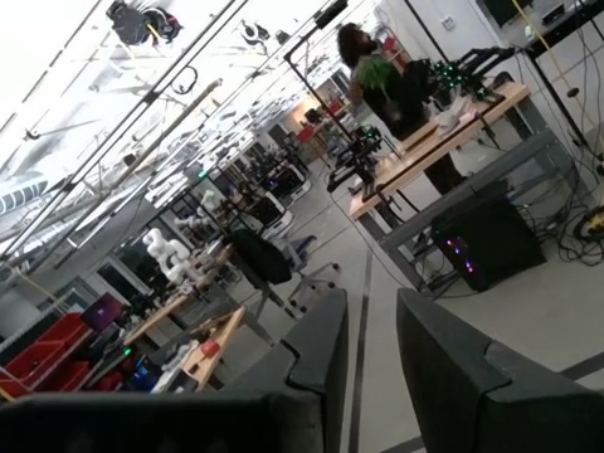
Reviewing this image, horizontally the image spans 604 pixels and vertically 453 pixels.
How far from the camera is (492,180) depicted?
226.1 cm

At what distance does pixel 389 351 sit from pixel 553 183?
1427 millimetres

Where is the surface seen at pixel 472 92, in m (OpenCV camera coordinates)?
(1.031, -0.811, 2.394)

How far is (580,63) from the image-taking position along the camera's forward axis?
236.7cm

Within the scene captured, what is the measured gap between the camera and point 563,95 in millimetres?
2286

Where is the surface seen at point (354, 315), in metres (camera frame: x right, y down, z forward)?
(0.426, 0.718, 3.272)

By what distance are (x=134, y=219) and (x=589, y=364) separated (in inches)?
168.02

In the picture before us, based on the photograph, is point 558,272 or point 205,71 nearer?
point 558,272

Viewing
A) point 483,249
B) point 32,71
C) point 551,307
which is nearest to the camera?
point 551,307

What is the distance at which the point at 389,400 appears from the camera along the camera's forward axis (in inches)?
87.34

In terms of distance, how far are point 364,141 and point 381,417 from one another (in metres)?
1.646

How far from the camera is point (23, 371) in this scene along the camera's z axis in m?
4.044

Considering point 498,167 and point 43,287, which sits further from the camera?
point 43,287

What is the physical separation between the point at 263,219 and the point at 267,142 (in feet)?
2.862

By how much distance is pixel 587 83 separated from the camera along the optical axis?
2379 millimetres

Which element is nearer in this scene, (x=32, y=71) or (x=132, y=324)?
(x=32, y=71)

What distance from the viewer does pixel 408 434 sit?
193.4cm

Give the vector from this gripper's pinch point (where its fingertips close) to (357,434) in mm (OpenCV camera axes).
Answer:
(289, 1116, 2077)

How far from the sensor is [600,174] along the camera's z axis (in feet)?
7.459

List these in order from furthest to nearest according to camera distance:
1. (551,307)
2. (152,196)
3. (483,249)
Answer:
(152,196)
(483,249)
(551,307)

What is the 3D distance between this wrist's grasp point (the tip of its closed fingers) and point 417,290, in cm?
271.3

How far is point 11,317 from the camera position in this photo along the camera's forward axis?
4173mm

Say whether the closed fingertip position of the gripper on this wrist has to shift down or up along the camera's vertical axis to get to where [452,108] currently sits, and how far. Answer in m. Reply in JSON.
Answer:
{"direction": "up", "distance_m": 0.718}

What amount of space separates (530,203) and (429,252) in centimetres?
68.8

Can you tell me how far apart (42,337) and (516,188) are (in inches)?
174.26

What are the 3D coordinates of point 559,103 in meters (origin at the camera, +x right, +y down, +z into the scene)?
(1.541, -0.736, 2.327)

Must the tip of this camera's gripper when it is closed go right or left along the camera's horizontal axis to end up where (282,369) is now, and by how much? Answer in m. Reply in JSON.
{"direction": "left", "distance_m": 0.021}
